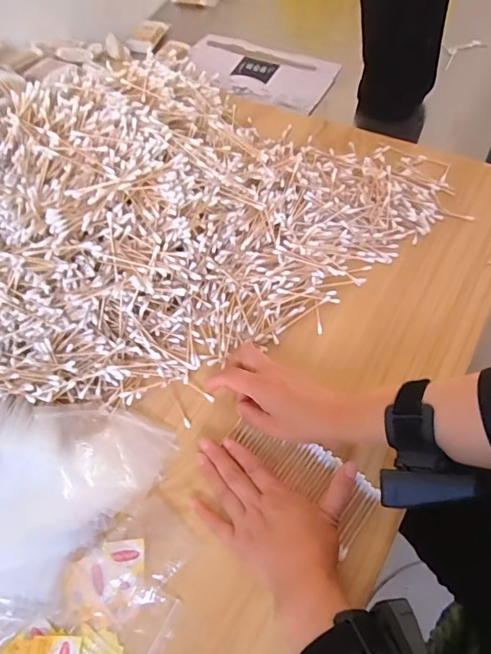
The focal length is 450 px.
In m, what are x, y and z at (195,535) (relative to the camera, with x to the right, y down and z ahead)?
(-0.045, 0.192, 0.387)

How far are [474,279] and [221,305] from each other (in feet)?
0.96

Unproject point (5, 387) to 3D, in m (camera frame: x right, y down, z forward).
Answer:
(-0.241, 0.065, 0.450)

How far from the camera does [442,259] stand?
1.774ft

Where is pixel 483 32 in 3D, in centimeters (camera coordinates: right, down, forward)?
(50.2, -60.7, 103.6)

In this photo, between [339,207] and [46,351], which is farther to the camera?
[339,207]

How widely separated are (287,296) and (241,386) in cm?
13.7

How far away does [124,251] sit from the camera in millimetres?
465

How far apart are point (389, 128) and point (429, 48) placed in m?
0.12

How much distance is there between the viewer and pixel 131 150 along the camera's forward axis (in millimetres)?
496

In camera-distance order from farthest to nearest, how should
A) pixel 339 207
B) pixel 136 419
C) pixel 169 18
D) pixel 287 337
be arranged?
1. pixel 169 18
2. pixel 339 207
3. pixel 287 337
4. pixel 136 419

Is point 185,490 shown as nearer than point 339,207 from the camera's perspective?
Yes

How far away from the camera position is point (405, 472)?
0.34 metres

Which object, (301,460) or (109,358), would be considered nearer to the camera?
(301,460)

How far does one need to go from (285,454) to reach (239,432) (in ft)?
0.17

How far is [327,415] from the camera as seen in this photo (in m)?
0.37

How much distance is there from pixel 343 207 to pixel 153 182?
0.753 ft

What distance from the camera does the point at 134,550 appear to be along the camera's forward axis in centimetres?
38.6

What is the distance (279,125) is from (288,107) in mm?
134

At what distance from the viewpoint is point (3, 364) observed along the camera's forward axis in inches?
18.23

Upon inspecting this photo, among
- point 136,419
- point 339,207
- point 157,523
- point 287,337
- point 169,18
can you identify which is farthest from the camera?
point 169,18

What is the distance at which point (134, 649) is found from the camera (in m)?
0.34

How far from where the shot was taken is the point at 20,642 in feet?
1.16
